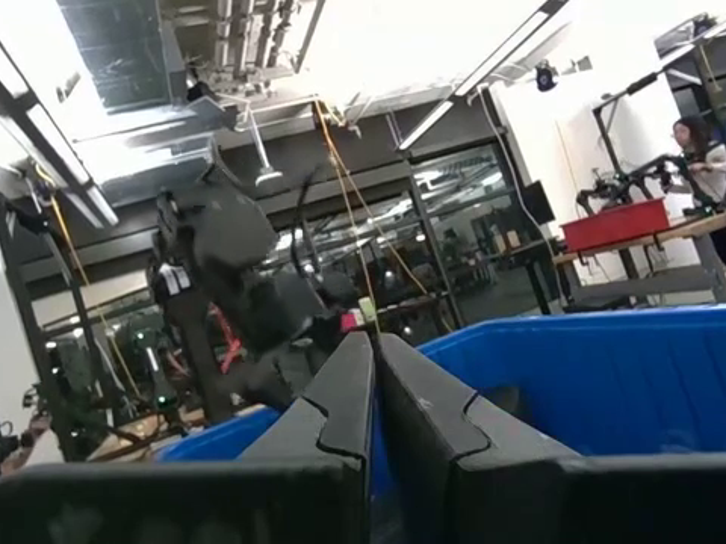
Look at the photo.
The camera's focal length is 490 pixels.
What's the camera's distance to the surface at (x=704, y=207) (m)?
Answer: 3.74 metres
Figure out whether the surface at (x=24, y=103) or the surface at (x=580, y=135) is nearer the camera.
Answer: the surface at (x=24, y=103)
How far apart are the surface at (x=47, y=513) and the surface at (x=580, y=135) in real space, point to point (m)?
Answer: 6.14 metres
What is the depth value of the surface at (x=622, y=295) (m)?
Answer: 4.00 metres
